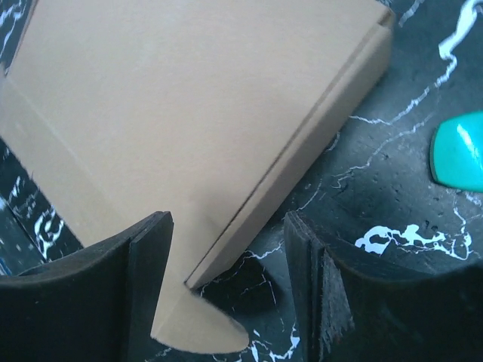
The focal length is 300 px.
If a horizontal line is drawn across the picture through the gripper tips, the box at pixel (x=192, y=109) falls above it.
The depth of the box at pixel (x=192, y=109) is 18 cm.
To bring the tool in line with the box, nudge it left.
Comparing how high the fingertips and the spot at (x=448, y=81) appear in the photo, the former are lower.
